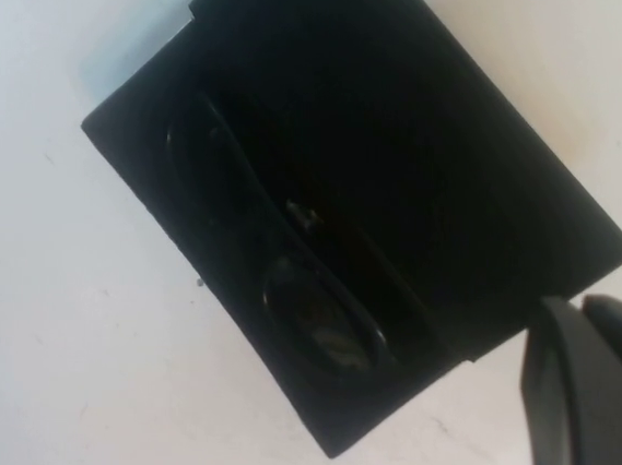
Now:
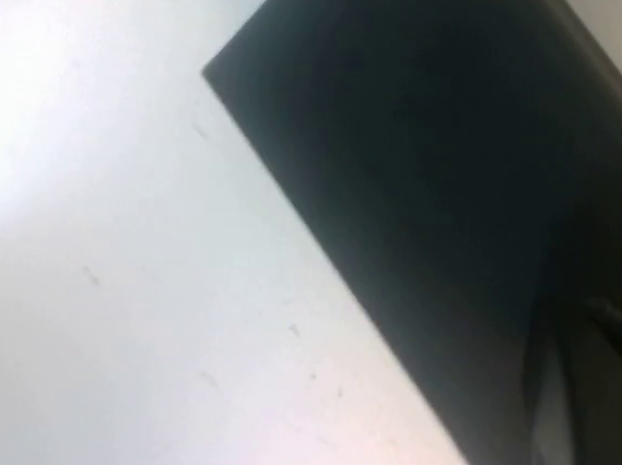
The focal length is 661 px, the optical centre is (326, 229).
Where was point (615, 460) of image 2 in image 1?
on the gripper
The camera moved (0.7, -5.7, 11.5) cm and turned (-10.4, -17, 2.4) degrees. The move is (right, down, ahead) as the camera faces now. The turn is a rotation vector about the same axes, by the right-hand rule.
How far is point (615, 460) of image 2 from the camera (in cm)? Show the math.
Same point in image 1: it moves with the camera, so can't triangulate
Depth ≈ 6.4 cm
